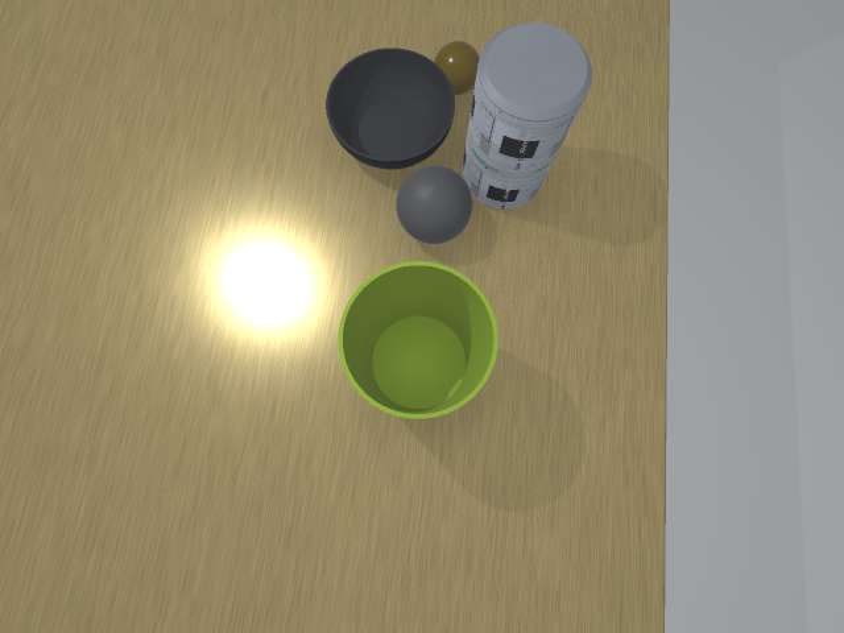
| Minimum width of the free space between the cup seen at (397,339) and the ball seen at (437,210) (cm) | 4.7 |
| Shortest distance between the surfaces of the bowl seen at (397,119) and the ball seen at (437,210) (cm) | 0.9 |
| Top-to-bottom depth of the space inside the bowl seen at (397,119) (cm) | 3.5 |
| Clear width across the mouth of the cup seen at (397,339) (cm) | 8.0 |
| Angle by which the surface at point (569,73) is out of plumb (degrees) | 90 |
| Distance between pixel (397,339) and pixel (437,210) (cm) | 9.7 |
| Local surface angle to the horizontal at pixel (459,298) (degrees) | 88 |
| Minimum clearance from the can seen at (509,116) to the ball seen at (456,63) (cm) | 3.8 |
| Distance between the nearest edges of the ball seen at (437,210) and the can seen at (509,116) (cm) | 0.9 |
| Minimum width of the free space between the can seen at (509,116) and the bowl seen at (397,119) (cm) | 1.5 |
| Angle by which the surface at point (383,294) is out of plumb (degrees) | 2 |
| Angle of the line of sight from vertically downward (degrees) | 13 |
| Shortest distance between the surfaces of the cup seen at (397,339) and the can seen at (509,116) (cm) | 9.4 |
